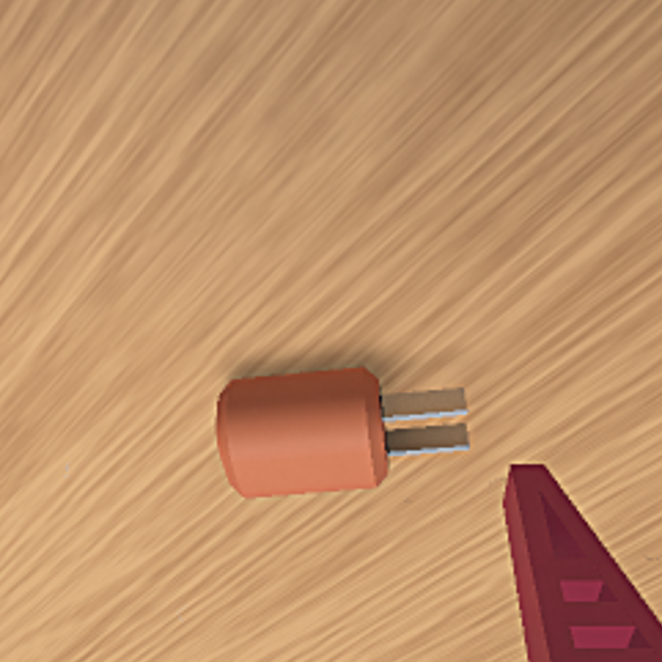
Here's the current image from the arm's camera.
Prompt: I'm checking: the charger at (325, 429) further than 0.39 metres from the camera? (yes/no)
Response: No.

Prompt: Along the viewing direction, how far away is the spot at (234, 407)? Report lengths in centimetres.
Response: 21.8

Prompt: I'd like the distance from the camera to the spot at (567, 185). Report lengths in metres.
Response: 0.191

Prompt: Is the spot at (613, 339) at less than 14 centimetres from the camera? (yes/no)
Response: No.

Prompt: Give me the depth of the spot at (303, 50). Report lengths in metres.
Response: 0.168

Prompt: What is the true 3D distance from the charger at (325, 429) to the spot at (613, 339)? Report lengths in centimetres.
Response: 6.7

